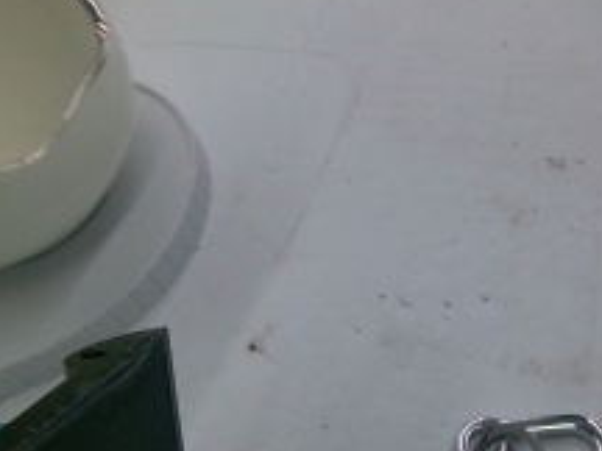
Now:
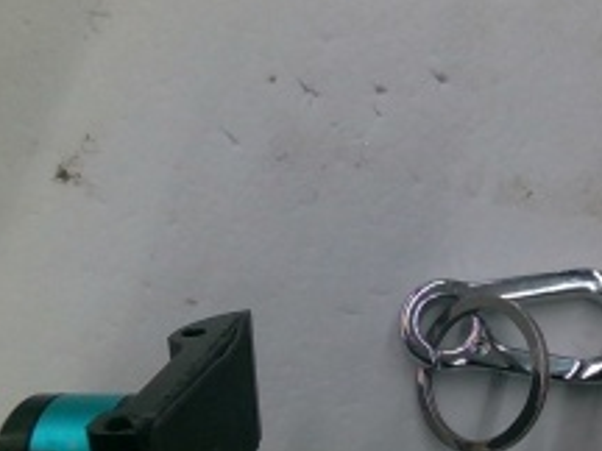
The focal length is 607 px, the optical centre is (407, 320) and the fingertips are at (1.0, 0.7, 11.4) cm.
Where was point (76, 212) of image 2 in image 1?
[258, 369]
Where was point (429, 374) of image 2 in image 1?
out of view
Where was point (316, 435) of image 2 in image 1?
out of view
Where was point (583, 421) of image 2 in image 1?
out of view
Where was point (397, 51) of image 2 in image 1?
[459, 283]
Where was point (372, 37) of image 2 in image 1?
[444, 275]
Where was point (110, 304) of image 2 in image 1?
[274, 426]
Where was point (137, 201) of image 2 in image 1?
[296, 365]
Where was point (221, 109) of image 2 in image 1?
[350, 313]
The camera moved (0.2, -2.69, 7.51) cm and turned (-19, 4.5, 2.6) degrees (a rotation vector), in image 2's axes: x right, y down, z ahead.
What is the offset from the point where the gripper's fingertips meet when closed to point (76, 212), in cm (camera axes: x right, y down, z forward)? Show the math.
Same point in image 1: (258, 369)
Lens distortion: small
Corrected for the turn = (258, 369) rotated by (19, -4.5, -2.6) degrees = (199, 171)
Disparity in x = 199 - 76 = 123 px
Pixels from centre = 199 - 407 = -208 px
Depth = (focal length * move right - pixels from centre * move ahead) / disparity = (607 * 0.2 - (-208) * 7.51) / 123 = (121.4 - (-1562.08)) / 123 = 1683.48 / 123 = 13.7 cm
Right of the camera = (x - centre x) * depth / focal length = (76 - 407) * 13.7 / 607 = -7.5 cm
Down from the camera = (y - centre y) * depth / focal length = (212 - 320) * 13.7 / 607 = -2.4 cm
From the fingertips = (right, down, depth) - fingertips = (-7.5, -2.4, 13.7) - (1.0, 0.7, 11.4) = (-8.5, -3.1, 2.3) cm
Between the fingers? no
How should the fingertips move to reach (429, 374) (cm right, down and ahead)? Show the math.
Same point in image 1: out of view, so can't triangulate
Depth: about 12.3 cm
Right of the camera = (x - centre x) * depth / focal length = (429 - 407) * 12.3 / 607 = 0.4 cm
Down from the camera = (y - centre y) * depth / focal length = (374 - 320) * 12.3 / 607 = 1.1 cm
From the fingertips = (right, down, depth) - fingertips = (0.4, 1.1, 12.3) - (1.0, 0.7, 11.4) = (-0.6, 0.4, 0.9) cm
Between the fingers? maybe
